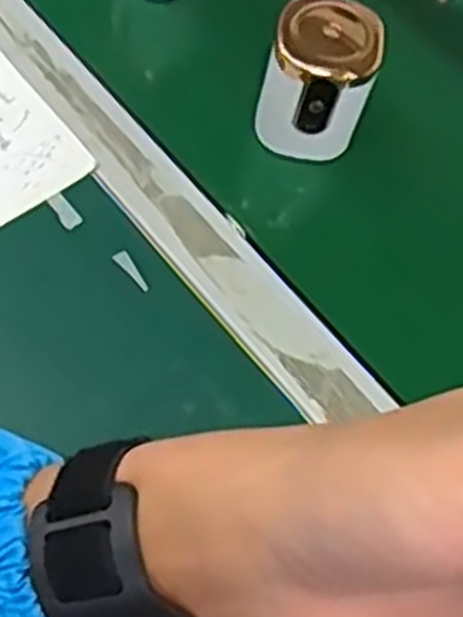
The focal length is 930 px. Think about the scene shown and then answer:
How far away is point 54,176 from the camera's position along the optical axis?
1.641 feet

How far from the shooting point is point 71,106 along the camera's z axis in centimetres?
52.0

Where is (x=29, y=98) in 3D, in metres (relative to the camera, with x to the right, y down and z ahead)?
(-0.115, -0.120, 0.520)

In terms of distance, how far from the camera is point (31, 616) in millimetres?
249

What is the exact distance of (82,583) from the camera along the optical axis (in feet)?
0.778

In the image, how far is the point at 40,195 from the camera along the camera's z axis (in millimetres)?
495

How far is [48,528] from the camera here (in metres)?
0.246

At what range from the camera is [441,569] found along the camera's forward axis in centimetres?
19.2

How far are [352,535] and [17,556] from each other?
0.330 feet

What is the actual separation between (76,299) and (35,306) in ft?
0.070

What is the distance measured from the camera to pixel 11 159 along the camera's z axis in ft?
1.648

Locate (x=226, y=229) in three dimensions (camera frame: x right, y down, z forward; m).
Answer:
(-0.003, -0.043, 0.503)

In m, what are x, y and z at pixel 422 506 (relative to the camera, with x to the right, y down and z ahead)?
(0.037, 0.039, 0.186)

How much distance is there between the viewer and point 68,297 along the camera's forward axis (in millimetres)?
472
